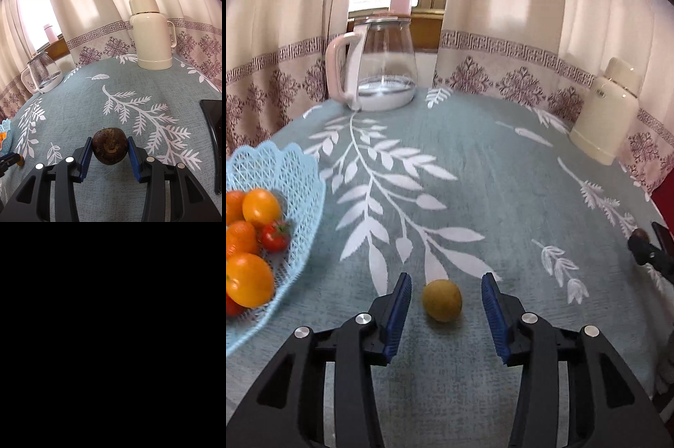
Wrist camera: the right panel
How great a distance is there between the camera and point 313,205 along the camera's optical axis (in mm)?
133

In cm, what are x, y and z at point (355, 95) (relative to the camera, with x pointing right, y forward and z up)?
(-16.9, 30.5, 23.4)

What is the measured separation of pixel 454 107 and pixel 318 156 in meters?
0.277

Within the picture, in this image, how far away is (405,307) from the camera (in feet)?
0.327

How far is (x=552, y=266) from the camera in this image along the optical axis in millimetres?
173

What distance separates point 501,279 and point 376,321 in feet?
0.354

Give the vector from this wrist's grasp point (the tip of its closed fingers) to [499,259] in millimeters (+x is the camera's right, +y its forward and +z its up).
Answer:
(44, 40, 7)

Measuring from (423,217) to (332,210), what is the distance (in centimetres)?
8.7

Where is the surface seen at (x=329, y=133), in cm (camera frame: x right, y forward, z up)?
(-17.7, 25.7, 13.5)

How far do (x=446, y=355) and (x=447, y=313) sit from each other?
0.095 feet

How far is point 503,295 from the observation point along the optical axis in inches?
3.77

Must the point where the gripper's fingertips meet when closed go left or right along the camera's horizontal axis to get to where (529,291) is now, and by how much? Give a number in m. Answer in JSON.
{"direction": "right", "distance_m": 0.067}

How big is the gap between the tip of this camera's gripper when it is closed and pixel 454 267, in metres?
0.030

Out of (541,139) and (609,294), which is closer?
(609,294)

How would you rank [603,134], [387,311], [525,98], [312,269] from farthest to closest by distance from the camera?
[525,98], [603,134], [312,269], [387,311]

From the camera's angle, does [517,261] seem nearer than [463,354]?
No

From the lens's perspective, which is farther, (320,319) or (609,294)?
(609,294)

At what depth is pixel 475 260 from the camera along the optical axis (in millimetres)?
166

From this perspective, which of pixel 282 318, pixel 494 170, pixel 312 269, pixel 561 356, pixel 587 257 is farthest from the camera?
pixel 494 170

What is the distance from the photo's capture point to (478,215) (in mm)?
199

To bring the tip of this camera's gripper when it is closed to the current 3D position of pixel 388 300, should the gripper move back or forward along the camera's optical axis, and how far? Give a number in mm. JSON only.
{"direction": "back", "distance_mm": 39}

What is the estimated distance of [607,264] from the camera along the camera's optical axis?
184 millimetres

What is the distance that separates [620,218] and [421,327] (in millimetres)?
308

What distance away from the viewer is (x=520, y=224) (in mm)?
200

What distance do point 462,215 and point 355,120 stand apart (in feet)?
0.824

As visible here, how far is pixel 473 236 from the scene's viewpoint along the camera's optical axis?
18.2cm

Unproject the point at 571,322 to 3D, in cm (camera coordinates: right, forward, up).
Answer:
(10.0, 13.9, -8.0)
